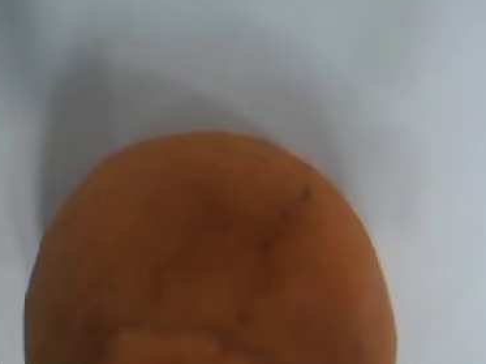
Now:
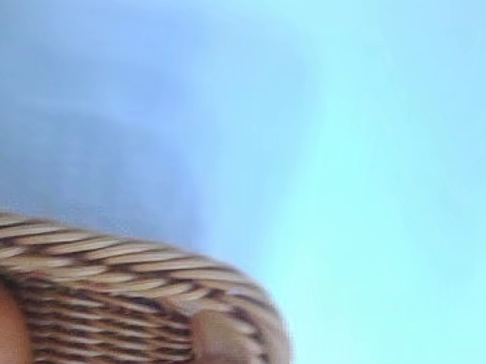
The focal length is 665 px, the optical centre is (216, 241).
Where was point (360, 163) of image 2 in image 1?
out of view
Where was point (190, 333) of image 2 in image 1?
out of view
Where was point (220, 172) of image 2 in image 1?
out of view
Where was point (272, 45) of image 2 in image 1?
out of view
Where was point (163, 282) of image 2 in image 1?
out of view
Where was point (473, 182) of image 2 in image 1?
out of view
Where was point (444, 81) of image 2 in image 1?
out of view
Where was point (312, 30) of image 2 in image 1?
out of view
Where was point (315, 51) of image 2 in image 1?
out of view
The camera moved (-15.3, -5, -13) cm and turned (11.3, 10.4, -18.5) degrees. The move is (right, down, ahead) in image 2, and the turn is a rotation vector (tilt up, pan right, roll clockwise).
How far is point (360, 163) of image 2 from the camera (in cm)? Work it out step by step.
Match in image 1: out of view, so can't triangulate
Depth ~ 28.7 cm
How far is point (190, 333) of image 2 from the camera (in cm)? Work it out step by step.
Match in image 1: out of view, so can't triangulate
Depth ~ 28.6 cm
